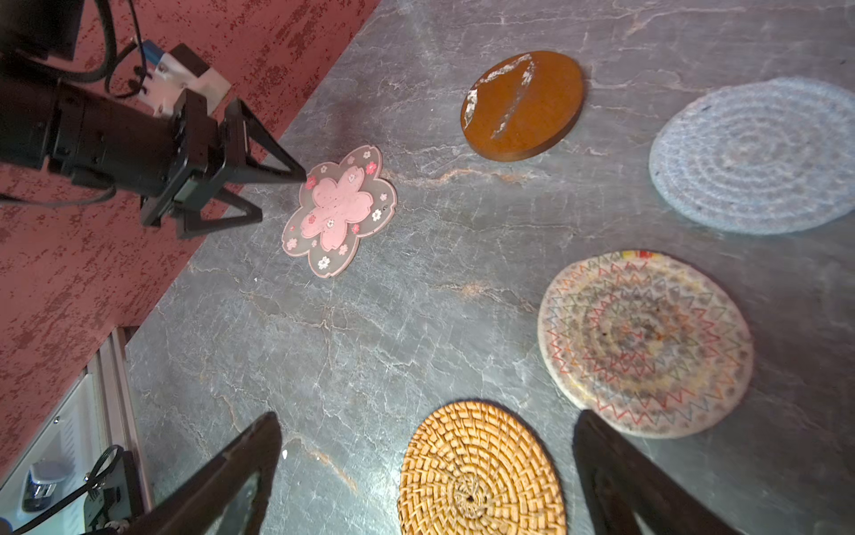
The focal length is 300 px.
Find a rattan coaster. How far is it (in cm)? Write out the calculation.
Pixel: (479, 483)
Edges: (402, 468), (552, 468)
Apparent size = 552 - 402 = 150 px
Physical size ~ 10.0 cm
Depth = focal length * physical size / apparent size = 300 * 10.0 / 150 = 20.0 cm
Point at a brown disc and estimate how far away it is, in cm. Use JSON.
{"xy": [521, 108], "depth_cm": 27.2}
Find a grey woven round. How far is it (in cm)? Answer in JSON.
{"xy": [752, 157], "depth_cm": 18.8}
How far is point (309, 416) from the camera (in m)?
0.27
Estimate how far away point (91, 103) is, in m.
0.19
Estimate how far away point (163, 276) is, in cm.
49.4
